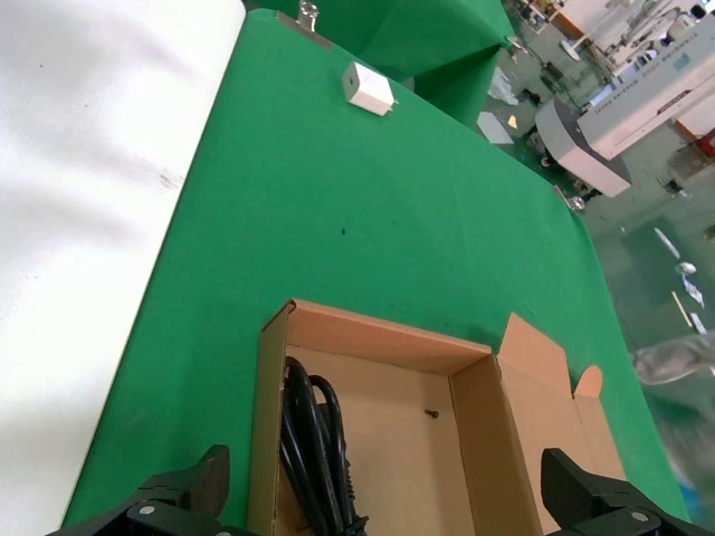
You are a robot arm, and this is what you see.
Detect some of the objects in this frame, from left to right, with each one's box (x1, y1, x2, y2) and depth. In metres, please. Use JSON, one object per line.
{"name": "open cardboard box", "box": [248, 300, 623, 536], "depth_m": 0.340}
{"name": "black cable", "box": [280, 357, 368, 536], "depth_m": 0.243}
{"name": "white power adapter", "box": [342, 61, 395, 116], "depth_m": 0.505}
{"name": "white machine", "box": [536, 15, 715, 197], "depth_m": 2.772}

